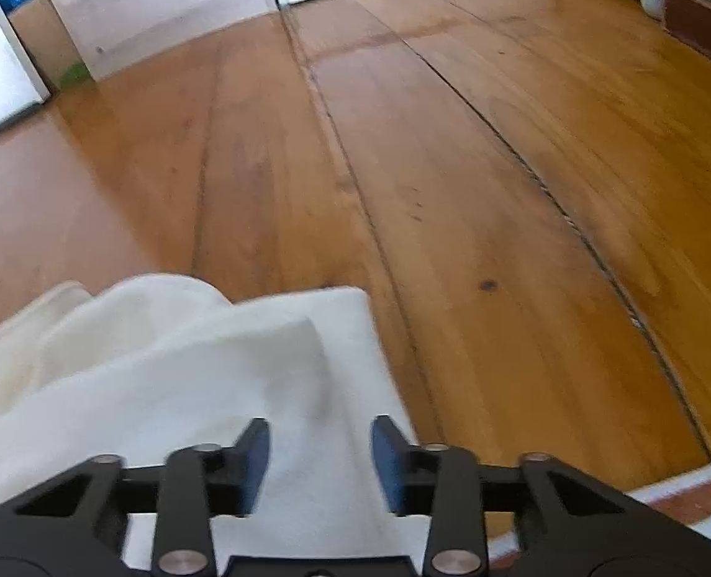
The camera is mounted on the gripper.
What distance separates the spot at (680, 210) from the camera?
A) 6.1 inches
B) 11.2 inches
B

What is the direct line distance between the spot at (396, 71) and the spot at (347, 30)?
A) 8.8 inches
B) 18.5 inches
A

is the camera less than 16 inches away from the spot at (371, 44)
A) Yes
B) No
B

Estimate the distance from the camera to the spot at (300, 31).
A) 71.1 inches
B) 27.8 inches
C) 44.5 inches
B

I want to know how far the spot at (708, 344) is from the camera.
A) 4.5 inches
B) 8.3 inches
B

Compute the norm of the vector from the spot at (680, 210) to the spot at (371, 44).
A) 11.8 inches
B) 18.5 inches
C) 44.9 inches
D) 28.8 inches
B

Let me know the depth of the spot at (347, 30).
A) 26.1 inches
B) 12.4 inches
C) 2.8 inches
D) 5.9 inches
A

